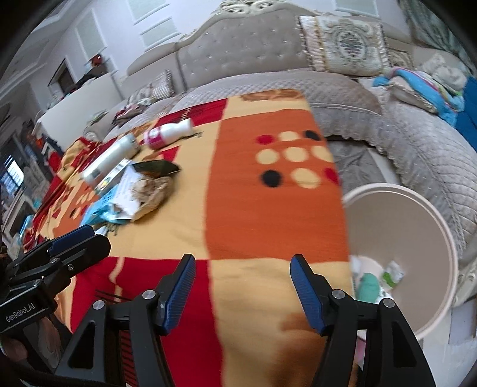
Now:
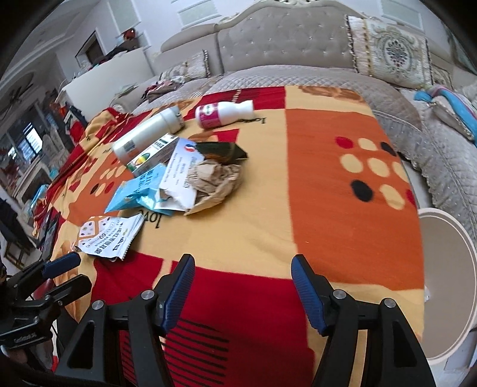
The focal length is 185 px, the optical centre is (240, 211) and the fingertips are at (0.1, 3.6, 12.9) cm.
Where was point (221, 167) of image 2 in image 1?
[152, 180]
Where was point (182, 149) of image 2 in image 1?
[131, 170]
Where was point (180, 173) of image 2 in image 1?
[128, 189]
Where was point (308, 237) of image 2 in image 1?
[216, 225]
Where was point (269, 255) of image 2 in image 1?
[185, 243]
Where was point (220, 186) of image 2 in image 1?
[152, 195]
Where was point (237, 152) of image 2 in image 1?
[167, 166]
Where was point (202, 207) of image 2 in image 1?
[142, 213]
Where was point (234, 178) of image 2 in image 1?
[162, 187]
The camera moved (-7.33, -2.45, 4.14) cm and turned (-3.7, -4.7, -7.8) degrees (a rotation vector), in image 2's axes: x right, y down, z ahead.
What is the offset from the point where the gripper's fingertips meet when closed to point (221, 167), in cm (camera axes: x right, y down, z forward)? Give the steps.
Same point in image 1: (152, 180)
Lens distortion: too large to triangulate
Estimated depth ≈ 19.5 cm
Right of the camera ≈ -2.0 cm
Down from the camera ≈ -4.8 cm
Offset = (right, down, depth) - fingertips = (-2.0, -4.8, 19.5) - (0.1, 3.6, 12.9) = (-2.1, -8.4, 6.6) cm
Is that point where the fingertips would close? no
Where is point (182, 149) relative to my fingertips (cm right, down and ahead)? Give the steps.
Same point in image 1: (131, 170)
Lens distortion: too large to triangulate
Estimated depth ≈ 24.6 cm
Right of the camera ≈ -8.3 cm
Down from the camera ≈ -9.0 cm
Offset = (right, down, depth) - fingertips = (-8.3, -9.0, 24.6) - (0.1, 3.6, 12.9) = (-8.4, -12.6, 11.7) cm
Is that point where the fingertips would close? no
